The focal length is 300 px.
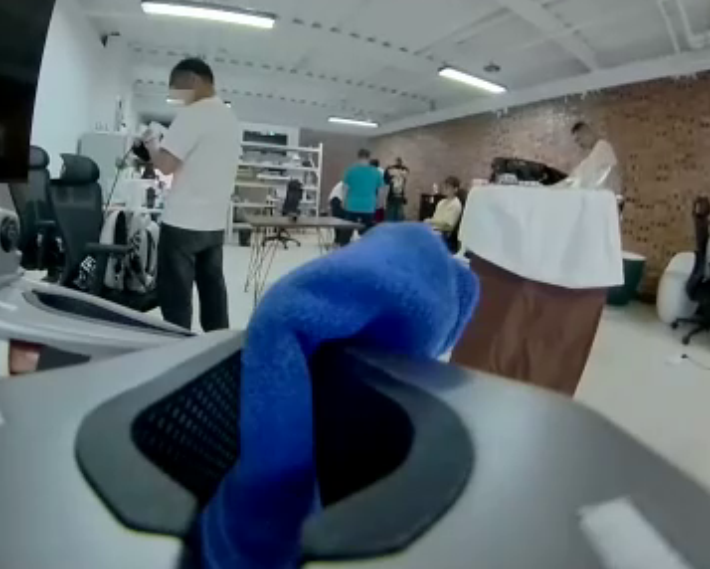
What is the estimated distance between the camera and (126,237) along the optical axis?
4.091ft

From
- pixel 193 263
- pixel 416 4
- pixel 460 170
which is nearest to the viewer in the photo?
pixel 193 263

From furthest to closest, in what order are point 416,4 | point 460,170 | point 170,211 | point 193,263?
1. point 460,170
2. point 416,4
3. point 193,263
4. point 170,211

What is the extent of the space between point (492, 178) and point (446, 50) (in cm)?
289.0

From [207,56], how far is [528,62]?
4430mm

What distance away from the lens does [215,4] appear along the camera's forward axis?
1482mm

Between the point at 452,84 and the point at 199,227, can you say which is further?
the point at 452,84

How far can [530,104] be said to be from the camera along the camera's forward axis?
368.3 centimetres

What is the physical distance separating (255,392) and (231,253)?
4.050 m

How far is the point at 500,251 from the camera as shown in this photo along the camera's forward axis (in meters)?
0.815

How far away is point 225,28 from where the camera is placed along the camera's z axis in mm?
2323

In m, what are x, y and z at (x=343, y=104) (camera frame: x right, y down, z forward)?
(-0.096, -3.001, 4.483)

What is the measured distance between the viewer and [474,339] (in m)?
0.973

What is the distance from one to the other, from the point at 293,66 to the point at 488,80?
9.016 ft

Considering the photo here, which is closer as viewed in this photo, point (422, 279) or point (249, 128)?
point (422, 279)

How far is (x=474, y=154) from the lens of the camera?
181.36 inches

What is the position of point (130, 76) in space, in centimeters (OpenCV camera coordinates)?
(-319.7, -283.8, 279.1)

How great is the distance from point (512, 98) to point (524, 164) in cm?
366.2

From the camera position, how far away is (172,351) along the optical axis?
7.9cm

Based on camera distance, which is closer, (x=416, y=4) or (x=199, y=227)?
(x=199, y=227)

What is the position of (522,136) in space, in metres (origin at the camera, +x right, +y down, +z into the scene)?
(2.517, -1.935, 3.866)

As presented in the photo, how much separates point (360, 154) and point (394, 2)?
2.200 meters

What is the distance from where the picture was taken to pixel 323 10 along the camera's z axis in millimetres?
2203
